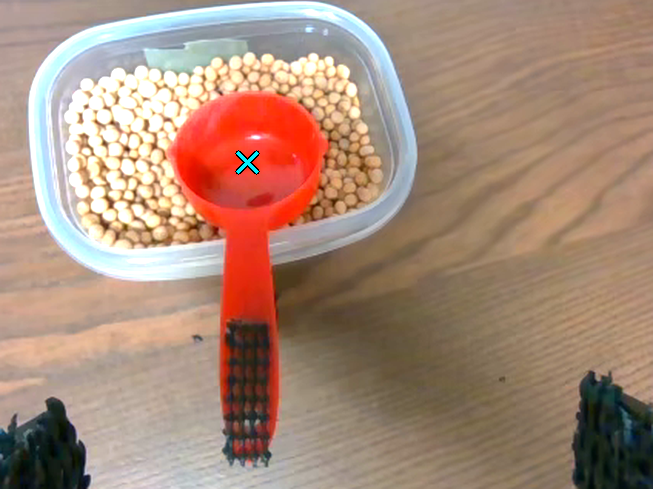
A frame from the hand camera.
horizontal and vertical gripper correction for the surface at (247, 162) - 33 mm to the left / 18 mm up.
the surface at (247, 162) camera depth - 238 mm.
